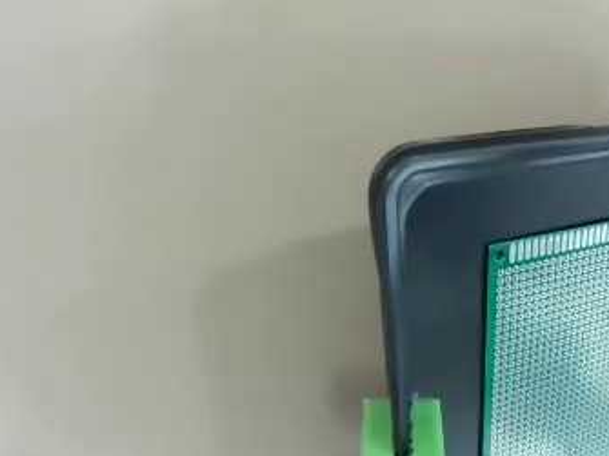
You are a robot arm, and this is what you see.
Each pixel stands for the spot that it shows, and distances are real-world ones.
Q: distance the spot at <271, 233> and the spot at <555, 255>
Reply in plain English.
A: Taking depth into account, the spot at <271, 233> and the spot at <555, 255> are 79 millimeters apart.
Q: Relative to the camera, is the spot at <302, 322> farther off than the spot at <555, 255>?
A: yes
Q: What is the distance between the camera and the spot at <68, 202>? Reply in plain English.
A: The range from the camera to the spot at <68, 202> is 178 millimeters.
Q: Quick one: the spot at <582, 11> or the spot at <75, 446>, which is farther out from the camera? Reply in plain English.
A: Of the spot at <75, 446> and the spot at <582, 11>, the more distant from the viewpoint is the spot at <75, 446>.
Q: Find the distance between the spot at <271, 233> and the camera. Reply in plain English.
A: In this image, the depth of the spot at <271, 233> is roughly 187 millimeters.
Q: Could you estimate how far the spot at <71, 446> is from the camera? Reply in plain English.
A: From where the picture was taken, the spot at <71, 446> is about 205 millimeters away.
